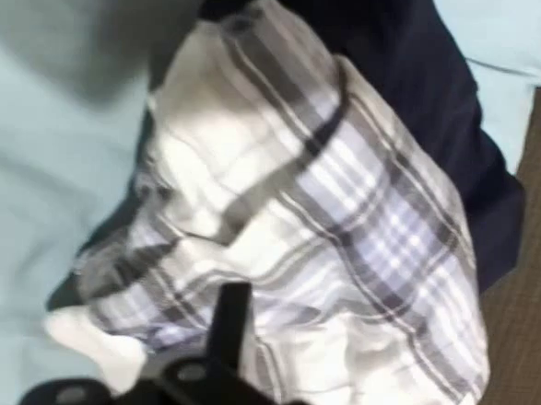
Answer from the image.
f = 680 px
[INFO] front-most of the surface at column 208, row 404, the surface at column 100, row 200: The surface at column 208, row 404
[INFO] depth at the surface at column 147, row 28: 36.9 cm
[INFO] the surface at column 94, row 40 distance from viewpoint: 36.3 cm
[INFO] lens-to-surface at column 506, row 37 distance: 43.4 cm
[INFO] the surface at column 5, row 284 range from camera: 39.0 cm
